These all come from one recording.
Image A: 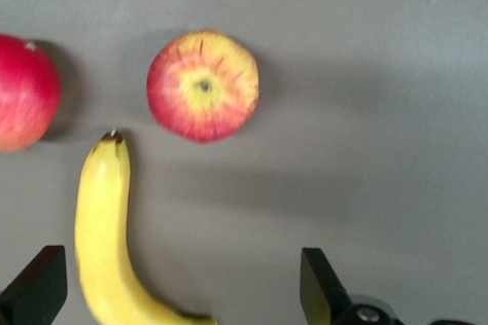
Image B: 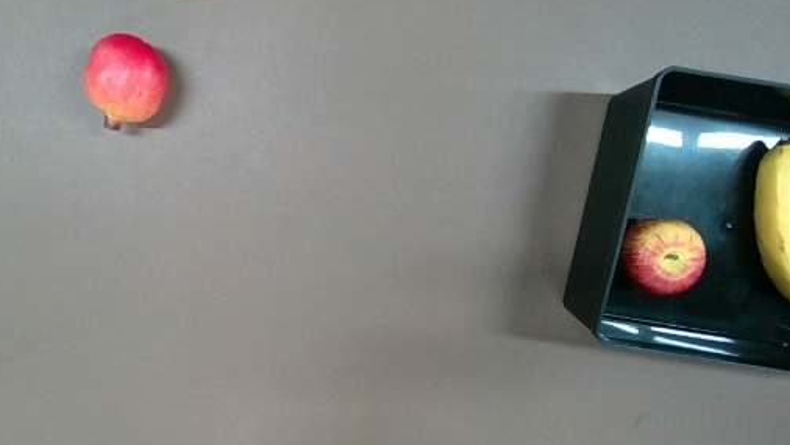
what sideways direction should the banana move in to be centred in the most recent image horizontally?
left
